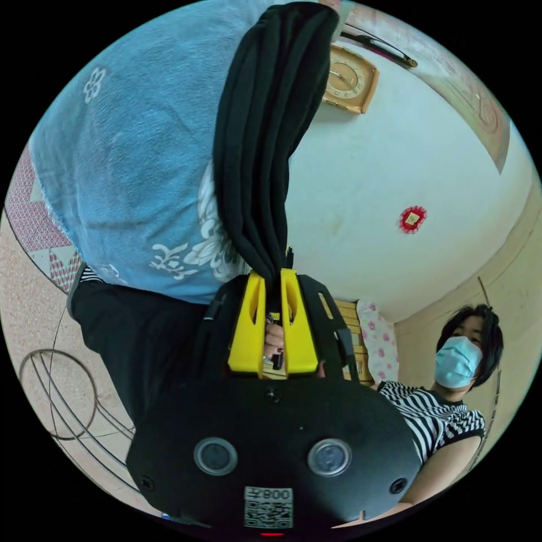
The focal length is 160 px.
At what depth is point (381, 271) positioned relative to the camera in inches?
72.22

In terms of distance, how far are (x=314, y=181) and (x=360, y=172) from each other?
0.388 metres

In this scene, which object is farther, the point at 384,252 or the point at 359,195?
the point at 384,252

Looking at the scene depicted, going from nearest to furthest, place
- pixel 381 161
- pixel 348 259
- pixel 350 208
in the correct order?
1. pixel 381 161
2. pixel 350 208
3. pixel 348 259

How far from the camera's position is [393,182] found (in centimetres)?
97.1

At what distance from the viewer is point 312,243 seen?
169.8 centimetres

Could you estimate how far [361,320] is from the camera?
7.432 ft

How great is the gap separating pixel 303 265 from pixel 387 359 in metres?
2.035

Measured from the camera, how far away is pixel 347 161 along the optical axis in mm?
961

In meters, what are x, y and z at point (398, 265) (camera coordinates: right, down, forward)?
(1.620, -0.129, 1.681)

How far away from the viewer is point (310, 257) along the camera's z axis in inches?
73.96

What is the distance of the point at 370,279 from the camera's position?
6.552ft

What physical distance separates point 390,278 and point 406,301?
962 millimetres

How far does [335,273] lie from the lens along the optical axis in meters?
2.038

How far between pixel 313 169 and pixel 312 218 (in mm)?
480

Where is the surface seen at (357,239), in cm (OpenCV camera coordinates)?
(89.9, -38.3, 153.9)

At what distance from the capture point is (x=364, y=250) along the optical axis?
5.374 feet

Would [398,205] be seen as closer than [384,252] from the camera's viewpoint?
Yes

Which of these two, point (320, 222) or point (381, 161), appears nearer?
point (381, 161)

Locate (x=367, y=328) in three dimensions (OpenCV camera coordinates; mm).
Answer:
(1505, 848, 2201)

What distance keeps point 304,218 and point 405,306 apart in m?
2.661

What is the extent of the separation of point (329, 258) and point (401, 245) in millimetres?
888

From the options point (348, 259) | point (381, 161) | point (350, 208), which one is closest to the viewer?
point (381, 161)
